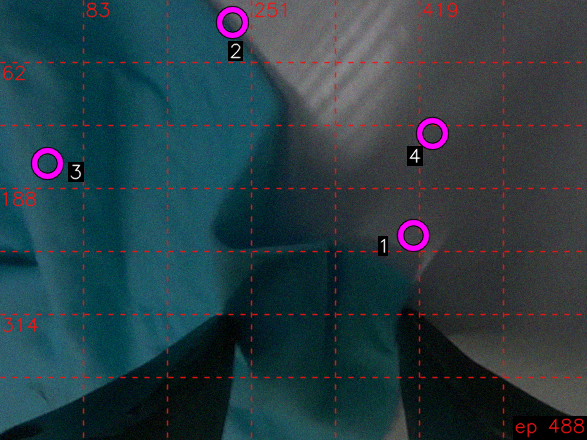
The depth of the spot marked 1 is 13.3 cm.
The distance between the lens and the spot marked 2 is 12.7 cm.
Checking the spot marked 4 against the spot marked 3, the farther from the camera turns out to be the spot marked 3.
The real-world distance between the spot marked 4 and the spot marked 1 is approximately 2.6 cm.
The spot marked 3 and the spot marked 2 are 6.1 cm apart.
